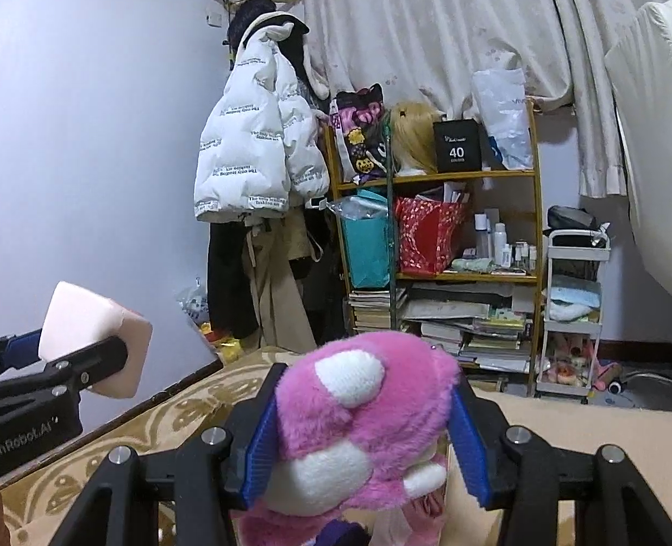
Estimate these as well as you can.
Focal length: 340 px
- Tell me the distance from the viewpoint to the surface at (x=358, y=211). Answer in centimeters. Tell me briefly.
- 108.0cm.
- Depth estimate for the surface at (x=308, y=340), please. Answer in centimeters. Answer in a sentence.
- That's 126.5cm.
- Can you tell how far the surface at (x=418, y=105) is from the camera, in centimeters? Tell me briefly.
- Roughly 102.3cm.
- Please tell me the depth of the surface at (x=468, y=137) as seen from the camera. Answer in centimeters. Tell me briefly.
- 90.4cm or so.
